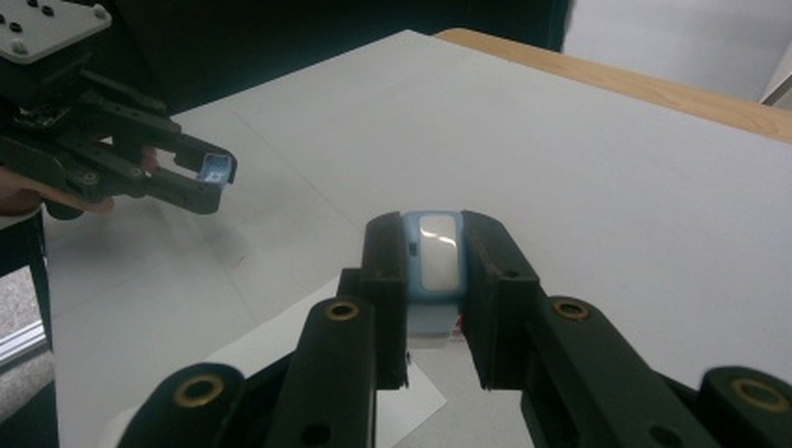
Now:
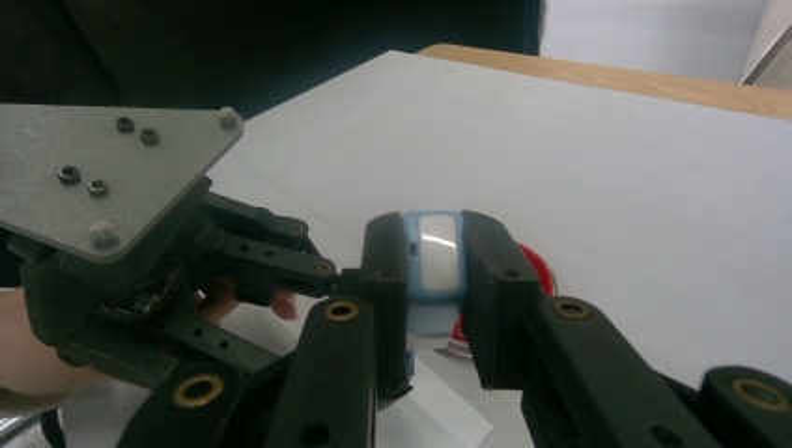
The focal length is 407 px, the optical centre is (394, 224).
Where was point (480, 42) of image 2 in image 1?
[503, 30]
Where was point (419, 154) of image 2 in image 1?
[419, 137]
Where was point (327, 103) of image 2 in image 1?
[337, 77]
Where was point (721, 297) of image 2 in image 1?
[685, 307]
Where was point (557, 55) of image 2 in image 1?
[578, 52]
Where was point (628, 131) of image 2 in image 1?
[627, 137]
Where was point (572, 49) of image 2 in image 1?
[596, 47]
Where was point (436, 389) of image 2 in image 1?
hidden
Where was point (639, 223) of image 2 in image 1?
[621, 228]
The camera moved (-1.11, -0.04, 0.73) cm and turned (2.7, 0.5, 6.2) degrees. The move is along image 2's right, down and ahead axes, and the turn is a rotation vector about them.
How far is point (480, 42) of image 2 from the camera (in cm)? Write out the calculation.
In image 1: (503, 30)
Lens distortion: small
With the camera's turn undone = (503, 30) rotated by (-2.7, -0.5, -6.2) degrees = (477, 43)
Shift in x = 477 - 480 = -3 px, too small to triangulate
Depth: about 124.3 cm
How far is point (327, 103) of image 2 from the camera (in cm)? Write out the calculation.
In image 1: (337, 77)
Lens distortion: small
With the camera's turn undone = (337, 77) rotated by (-2.7, -0.5, -6.2) degrees = (320, 105)
Shift in x = 320 - 327 = -7 px, too small to triangulate
Depth: about 49.9 cm
